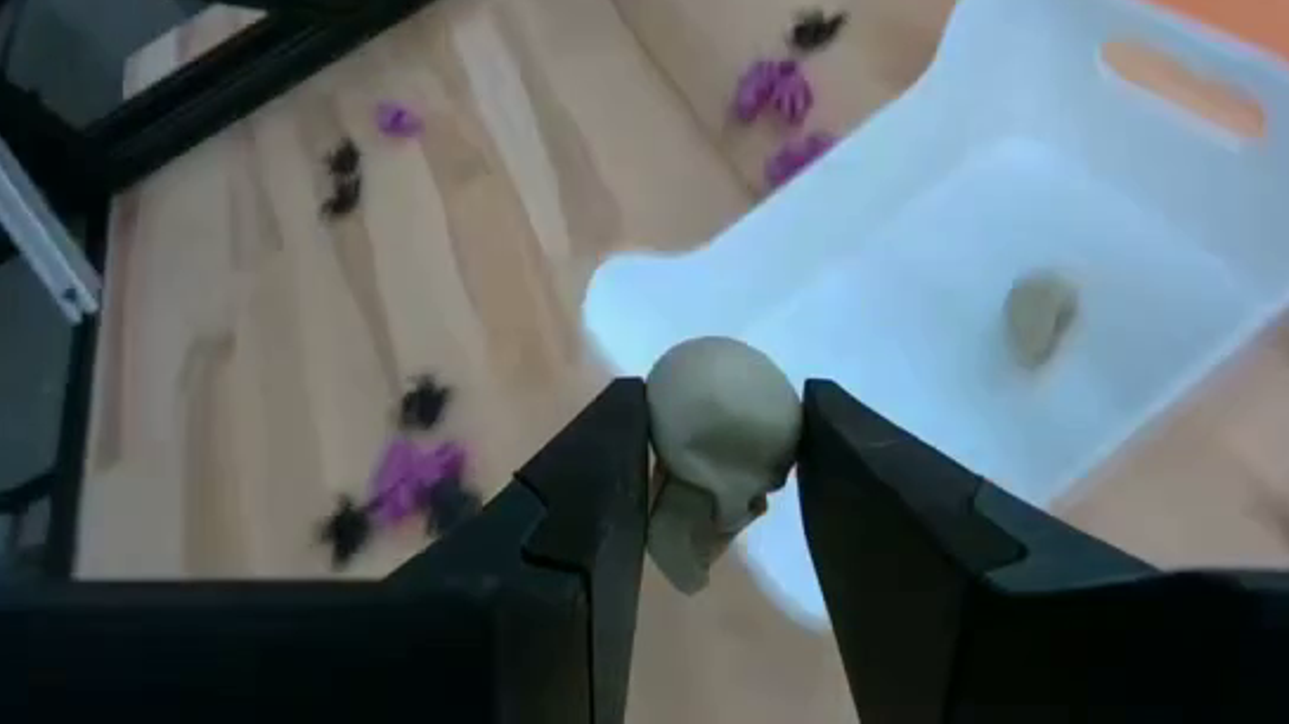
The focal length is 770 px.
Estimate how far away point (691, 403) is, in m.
0.10
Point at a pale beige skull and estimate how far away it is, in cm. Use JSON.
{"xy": [720, 422], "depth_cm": 9.7}
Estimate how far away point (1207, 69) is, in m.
0.22
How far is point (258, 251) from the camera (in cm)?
45.3
